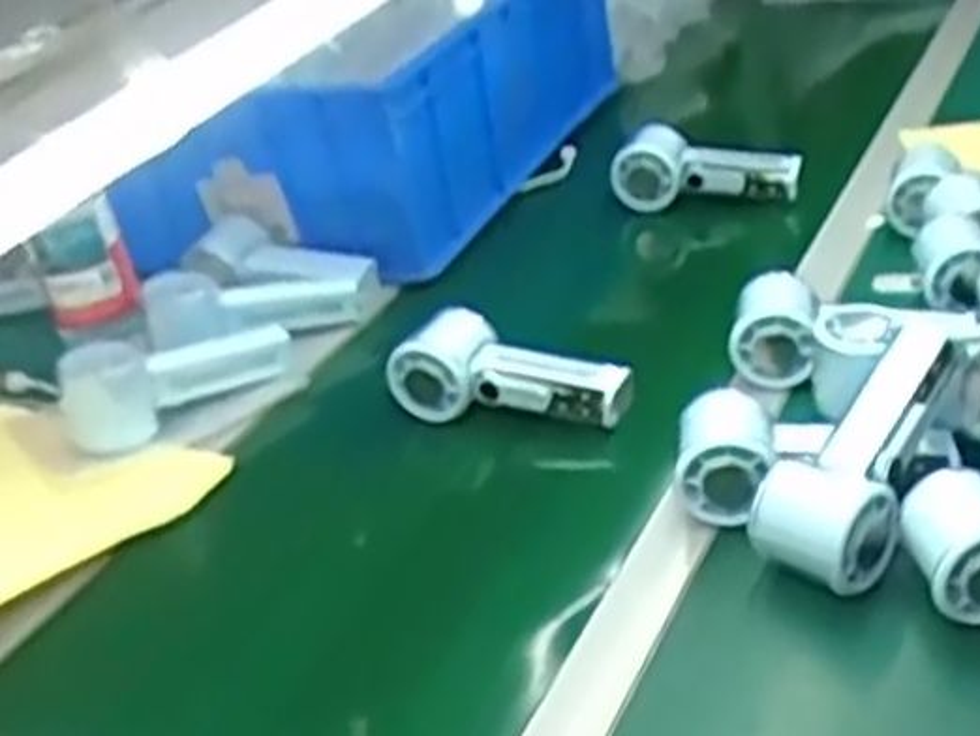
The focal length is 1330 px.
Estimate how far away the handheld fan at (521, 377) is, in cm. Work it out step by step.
Endpoints: (385, 367), (633, 375)
Physical size ≈ 15.9 cm
Size in the image = √((633 − 385)² + (375 − 367)²) = 248 px
Depth = focal length × physical size / size in the image = 1330 × 15.9 / 248 = 85.3 cm
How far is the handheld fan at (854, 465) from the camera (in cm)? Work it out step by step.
Endpoints: (921, 321), (821, 584)
Physical size ≈ 14.9 cm
Size in the image = √((921 − 821)² + (584 − 321)²) = 281 px
Depth = focal length × physical size / size in the image = 1330 × 14.9 / 281 = 70.5 cm
